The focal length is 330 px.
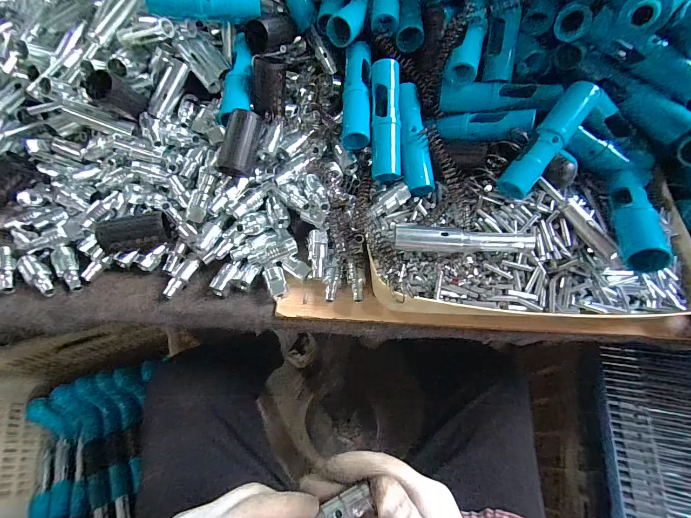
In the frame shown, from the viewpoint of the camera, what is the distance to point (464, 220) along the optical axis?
1.101 feet

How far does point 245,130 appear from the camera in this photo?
330 millimetres

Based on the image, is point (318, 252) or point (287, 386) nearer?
point (318, 252)

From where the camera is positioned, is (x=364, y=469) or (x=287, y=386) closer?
(x=364, y=469)

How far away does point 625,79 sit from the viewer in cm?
34.4

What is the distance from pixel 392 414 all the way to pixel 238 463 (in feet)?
1.642

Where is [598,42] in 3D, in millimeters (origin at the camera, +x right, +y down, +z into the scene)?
(262, -224, 339)

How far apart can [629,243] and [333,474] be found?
311 millimetres

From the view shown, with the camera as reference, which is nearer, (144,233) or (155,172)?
(144,233)

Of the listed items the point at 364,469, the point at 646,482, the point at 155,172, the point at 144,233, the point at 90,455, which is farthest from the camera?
the point at 90,455

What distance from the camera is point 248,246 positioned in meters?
0.360

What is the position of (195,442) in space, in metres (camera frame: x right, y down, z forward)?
(-0.190, 0.233, 0.415)

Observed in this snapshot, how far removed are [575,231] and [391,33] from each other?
0.952 ft

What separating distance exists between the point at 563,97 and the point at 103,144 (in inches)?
20.24

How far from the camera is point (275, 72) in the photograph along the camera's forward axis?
35.8 centimetres

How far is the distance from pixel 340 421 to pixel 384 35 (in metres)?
0.828

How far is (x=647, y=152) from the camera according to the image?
1.177 ft

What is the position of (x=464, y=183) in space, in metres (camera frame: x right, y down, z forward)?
(0.127, -0.081, 0.348)

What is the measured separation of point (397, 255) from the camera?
327 mm

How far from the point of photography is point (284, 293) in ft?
1.126

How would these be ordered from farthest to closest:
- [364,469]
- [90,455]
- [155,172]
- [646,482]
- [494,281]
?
[90,455], [646,482], [155,172], [494,281], [364,469]

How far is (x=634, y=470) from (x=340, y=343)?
0.629 metres

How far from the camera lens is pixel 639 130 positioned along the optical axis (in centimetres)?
35.2
